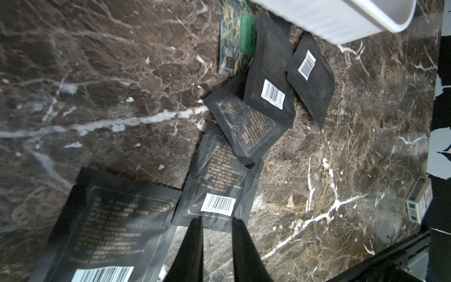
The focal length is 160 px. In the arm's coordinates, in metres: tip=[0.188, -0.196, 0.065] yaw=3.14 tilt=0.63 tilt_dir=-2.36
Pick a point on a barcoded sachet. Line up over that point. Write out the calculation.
Barcoded sachet: at (219, 186)
Going straight down, the gripper lands at: (196, 196)
Error right in the image ≈ 0.024 m
Error up in the image ≈ 0.005 m
Image right, in the arm's axes = (cos(yaw), sin(yaw)) = (cos(3.14), sin(3.14)) = (-1.000, 0.002)
Image up, in the arm's axes = (-sin(yaw), cos(yaw)) = (-0.002, -1.000)
Move = error right × image right + error up × image up = 0.024 × (-1.000, 0.002) + 0.005 × (-0.002, -1.000) = (-0.024, -0.005) m
Goal = tip + move = (0.188, -0.196) + (-0.024, -0.005) = (0.164, -0.201) m
Length of the move = √((-0.024)² + (-0.005)²) = 0.025 m
Already lined up (within 0.02 m)? 0.025 ≥ 0.02, so no
